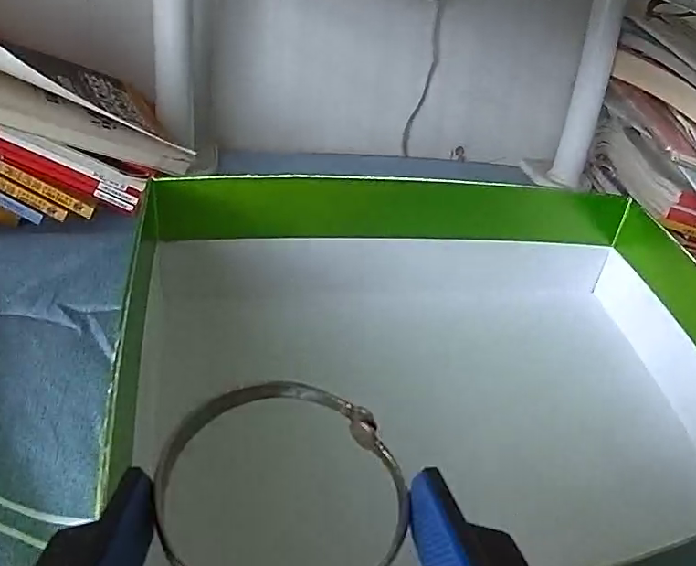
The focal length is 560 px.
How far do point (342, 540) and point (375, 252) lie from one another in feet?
0.487

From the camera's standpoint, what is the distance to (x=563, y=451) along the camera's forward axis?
239mm

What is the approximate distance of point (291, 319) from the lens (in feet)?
0.904

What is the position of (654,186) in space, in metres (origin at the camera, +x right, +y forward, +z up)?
(0.255, 0.412, 0.084)

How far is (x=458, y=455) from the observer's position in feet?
0.756

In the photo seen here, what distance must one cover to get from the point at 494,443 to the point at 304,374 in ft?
0.302

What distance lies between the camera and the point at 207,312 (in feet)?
0.884

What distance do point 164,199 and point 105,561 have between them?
0.661ft

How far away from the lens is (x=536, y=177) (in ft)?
1.628

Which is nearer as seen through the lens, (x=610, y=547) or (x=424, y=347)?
(x=610, y=547)

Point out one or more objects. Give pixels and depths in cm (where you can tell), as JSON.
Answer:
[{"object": "silver bangle", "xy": [281, 493]}, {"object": "green box", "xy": [373, 205], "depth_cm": 27.7}]

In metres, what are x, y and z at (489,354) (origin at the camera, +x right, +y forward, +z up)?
(0.073, 0.282, -0.035)

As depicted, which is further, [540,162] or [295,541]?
[540,162]

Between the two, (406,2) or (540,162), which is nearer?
(406,2)

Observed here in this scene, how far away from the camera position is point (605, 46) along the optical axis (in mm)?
413

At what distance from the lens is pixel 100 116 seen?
1.063ft

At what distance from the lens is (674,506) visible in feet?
0.716

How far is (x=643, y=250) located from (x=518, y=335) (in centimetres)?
9.5
